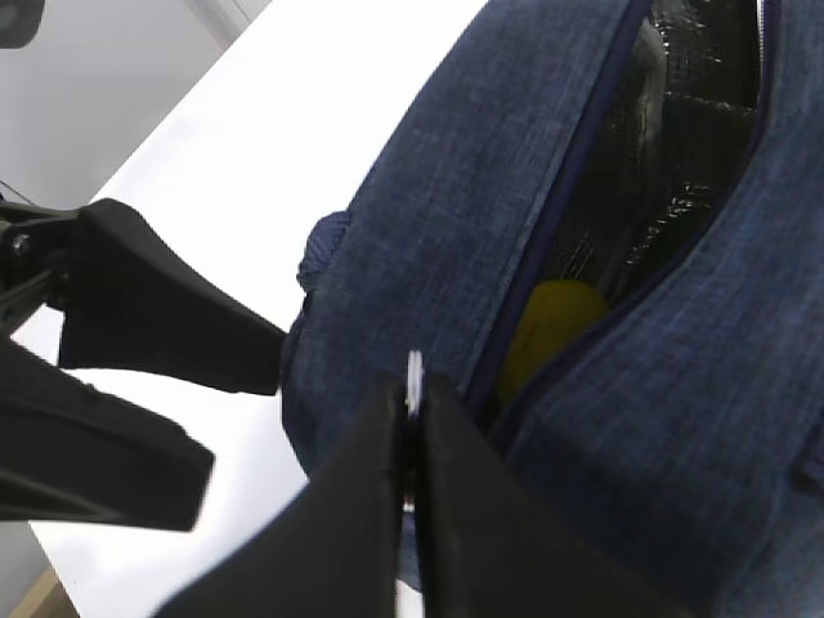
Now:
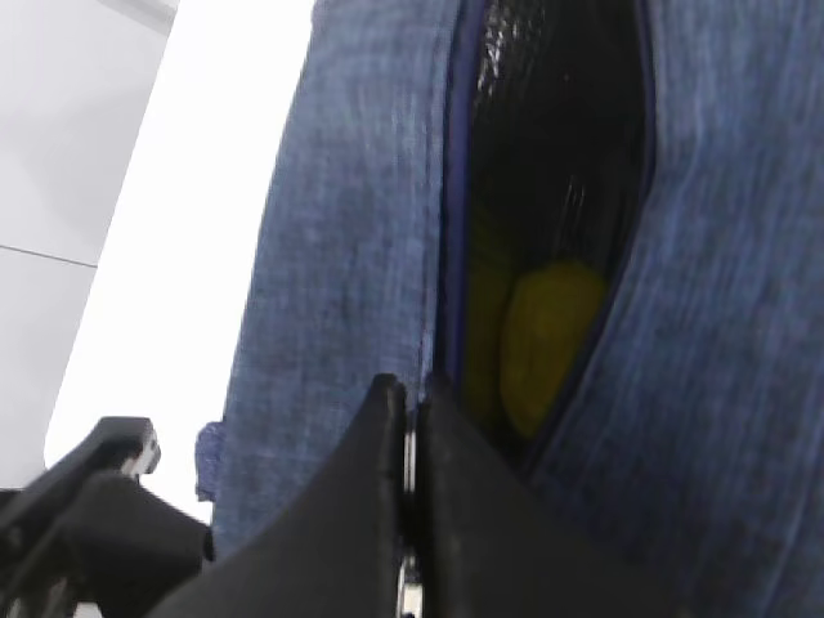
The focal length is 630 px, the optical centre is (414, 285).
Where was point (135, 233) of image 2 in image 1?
[136, 190]
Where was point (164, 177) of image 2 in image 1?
[187, 149]
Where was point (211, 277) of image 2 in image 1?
[206, 243]
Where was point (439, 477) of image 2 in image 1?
on the gripper
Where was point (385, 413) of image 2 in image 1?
on the gripper
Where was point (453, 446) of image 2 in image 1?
on the gripper
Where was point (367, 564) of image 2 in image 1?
on the gripper
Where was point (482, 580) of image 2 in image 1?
on the gripper
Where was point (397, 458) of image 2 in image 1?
on the gripper
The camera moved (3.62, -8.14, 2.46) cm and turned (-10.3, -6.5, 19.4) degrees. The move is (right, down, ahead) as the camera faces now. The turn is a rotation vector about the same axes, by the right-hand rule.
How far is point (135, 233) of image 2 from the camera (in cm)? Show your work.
In image 1: (136, 190)
Lens distortion: small
With the camera's turn undone = (136, 190) rotated by (10.3, 6.5, -19.4) degrees = (176, 165)
Parallax in y = 165 - 233 = -68 px
Pixels from centre = 165 - 285 = -120 px
Depth = (focal length × move down - pixels from centre × move ahead) / parallax = (630 × (-8.14) - (-120) × 2.46) / (-68) = (-5128.2 - (-295.2)) / (-68) = -4833 / (-68) = 71.1 cm
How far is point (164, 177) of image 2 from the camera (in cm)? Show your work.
In image 1: (187, 149)
Lens distortion: small
With the camera's turn undone = (187, 149) rotated by (10.3, 6.5, -19.4) degrees = (205, 108)
Parallax in y = 108 - 177 = -69 px
Pixels from centre = 108 - 285 = -177 px
Depth = (focal length × move down - pixels from centre × move ahead) / parallax = (630 × (-8.14) - (-177) × 2.46) / (-69) = (-5128.2 - (-435.42)) / (-69) = -4692.78 / (-69) = 68.0 cm
